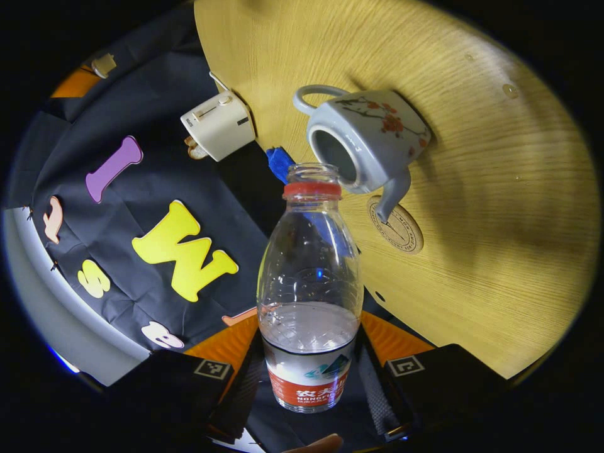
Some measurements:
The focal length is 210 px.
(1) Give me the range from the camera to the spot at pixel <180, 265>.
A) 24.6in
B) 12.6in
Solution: A)
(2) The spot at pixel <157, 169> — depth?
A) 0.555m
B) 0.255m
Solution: A)
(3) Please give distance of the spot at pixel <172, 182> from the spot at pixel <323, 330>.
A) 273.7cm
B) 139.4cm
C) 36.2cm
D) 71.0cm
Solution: D)
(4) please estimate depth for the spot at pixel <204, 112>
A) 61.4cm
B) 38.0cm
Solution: B)
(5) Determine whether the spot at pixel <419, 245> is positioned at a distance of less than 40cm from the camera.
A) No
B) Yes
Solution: B)
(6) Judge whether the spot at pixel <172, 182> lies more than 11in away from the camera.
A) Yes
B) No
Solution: A)
